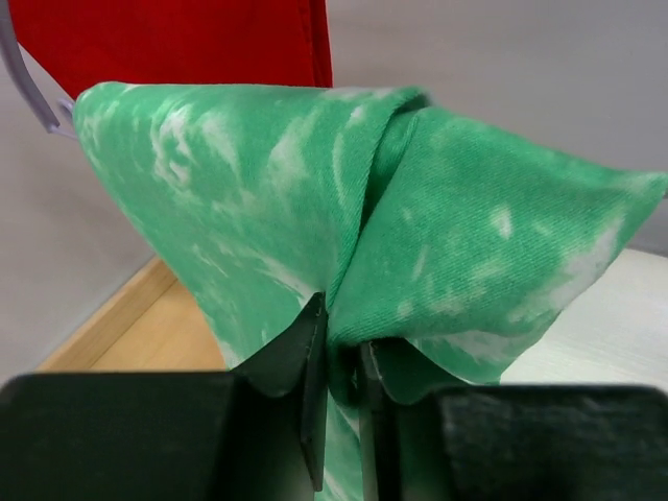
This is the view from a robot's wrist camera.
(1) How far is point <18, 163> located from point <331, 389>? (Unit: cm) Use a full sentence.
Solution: Point <331, 389> lies at a distance from point <18, 163> of about 57.0 cm.
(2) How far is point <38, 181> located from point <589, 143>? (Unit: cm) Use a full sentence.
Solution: Point <589, 143> lies at a distance from point <38, 181> of about 68.2 cm.
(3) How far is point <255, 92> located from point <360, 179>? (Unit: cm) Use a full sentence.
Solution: Point <360, 179> lies at a distance from point <255, 92> of about 5.9 cm.
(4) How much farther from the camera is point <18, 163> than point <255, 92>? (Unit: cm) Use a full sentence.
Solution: The range offset of point <18, 163> beyond point <255, 92> is 35.9 cm.
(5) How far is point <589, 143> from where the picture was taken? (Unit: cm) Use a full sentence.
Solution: In camera coordinates, point <589, 143> has a depth of 46.8 cm.
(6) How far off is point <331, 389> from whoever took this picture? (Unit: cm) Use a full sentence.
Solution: The estimated depth of point <331, 389> from the camera is 11.3 cm.
